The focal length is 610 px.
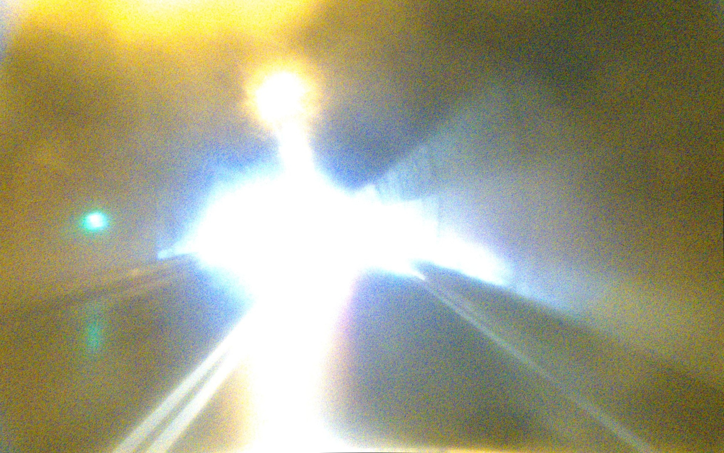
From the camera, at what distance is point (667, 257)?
7195 mm

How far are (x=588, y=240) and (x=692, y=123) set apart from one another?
306 centimetres

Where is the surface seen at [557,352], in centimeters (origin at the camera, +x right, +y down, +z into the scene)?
(218, 141, 699)

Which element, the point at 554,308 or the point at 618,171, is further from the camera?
the point at 554,308

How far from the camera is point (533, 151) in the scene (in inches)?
482

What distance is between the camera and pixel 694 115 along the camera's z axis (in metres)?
6.68

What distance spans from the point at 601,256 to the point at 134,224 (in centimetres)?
1511

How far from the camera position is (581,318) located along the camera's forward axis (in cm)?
917

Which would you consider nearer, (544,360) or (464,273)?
(544,360)

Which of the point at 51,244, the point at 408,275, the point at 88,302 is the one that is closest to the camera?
the point at 88,302

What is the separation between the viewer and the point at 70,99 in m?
13.9

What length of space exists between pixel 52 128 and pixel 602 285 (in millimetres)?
11543

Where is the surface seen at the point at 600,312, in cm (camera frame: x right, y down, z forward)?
(333, 122, 871)

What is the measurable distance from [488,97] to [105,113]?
9.75 meters

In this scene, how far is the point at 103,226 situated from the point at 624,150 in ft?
45.6

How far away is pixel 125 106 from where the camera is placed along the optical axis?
16.6m

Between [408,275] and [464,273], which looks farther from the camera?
[408,275]

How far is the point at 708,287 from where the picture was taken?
634 cm

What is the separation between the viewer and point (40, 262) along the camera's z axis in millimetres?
13174

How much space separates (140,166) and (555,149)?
44.1ft

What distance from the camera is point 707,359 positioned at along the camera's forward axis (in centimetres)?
609

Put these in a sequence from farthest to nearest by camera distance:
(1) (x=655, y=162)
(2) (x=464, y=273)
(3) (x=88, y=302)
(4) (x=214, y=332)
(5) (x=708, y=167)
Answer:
1. (2) (x=464, y=273)
2. (3) (x=88, y=302)
3. (4) (x=214, y=332)
4. (1) (x=655, y=162)
5. (5) (x=708, y=167)

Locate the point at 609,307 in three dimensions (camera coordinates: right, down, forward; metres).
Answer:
(3.33, 1.11, 8.38)
